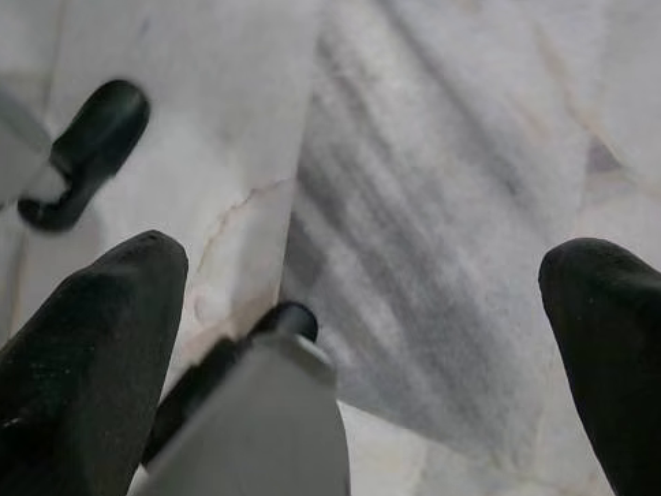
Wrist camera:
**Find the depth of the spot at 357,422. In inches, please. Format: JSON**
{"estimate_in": 25.4}

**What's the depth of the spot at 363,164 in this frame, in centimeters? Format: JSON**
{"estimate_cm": 62.9}

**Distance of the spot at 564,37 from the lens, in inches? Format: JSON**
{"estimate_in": 24.8}

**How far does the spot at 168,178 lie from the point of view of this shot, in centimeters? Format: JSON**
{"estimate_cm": 61.9}

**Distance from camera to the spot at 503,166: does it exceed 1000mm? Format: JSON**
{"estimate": false}

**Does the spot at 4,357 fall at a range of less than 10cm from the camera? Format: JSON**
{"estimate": true}

